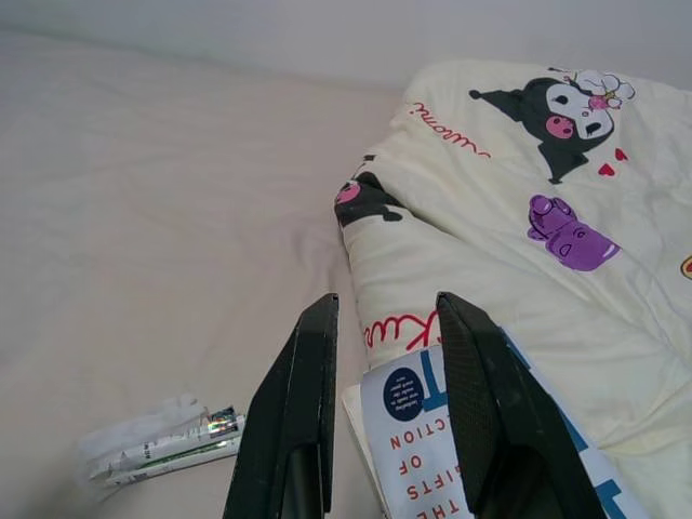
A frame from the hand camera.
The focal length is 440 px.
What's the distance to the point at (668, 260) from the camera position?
47.3 centimeters
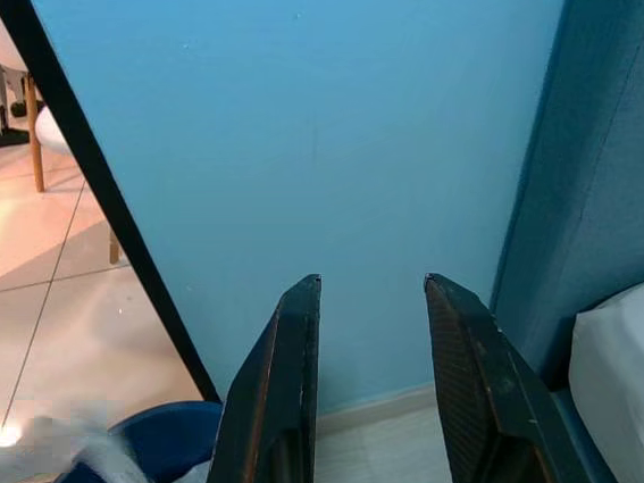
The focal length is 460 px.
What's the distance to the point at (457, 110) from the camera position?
44.7 centimeters
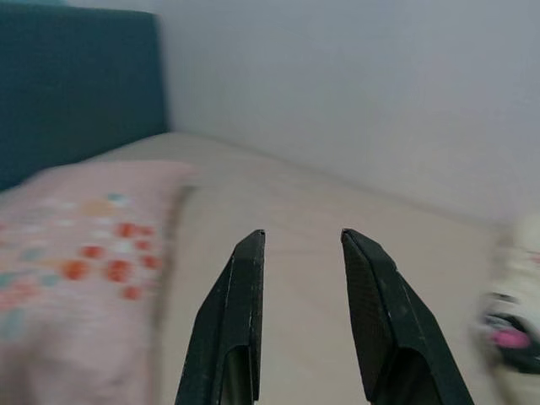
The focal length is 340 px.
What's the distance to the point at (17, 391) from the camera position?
38.3 centimeters
